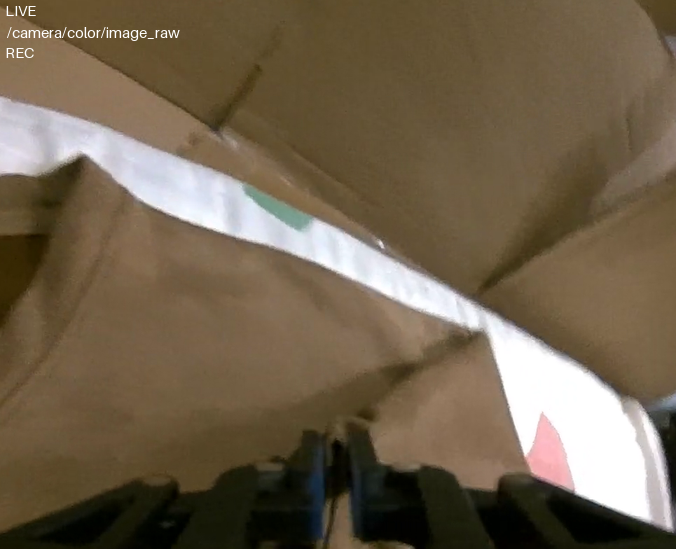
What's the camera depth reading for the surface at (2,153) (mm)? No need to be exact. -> 167 millimeters
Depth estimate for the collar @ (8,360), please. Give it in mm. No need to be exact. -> 128 millimeters
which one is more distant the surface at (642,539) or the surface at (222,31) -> the surface at (222,31)
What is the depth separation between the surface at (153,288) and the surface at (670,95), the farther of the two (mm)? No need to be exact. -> 68 millimeters
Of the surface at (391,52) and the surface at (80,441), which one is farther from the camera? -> the surface at (391,52)
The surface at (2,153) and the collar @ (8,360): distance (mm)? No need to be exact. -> 90 millimeters
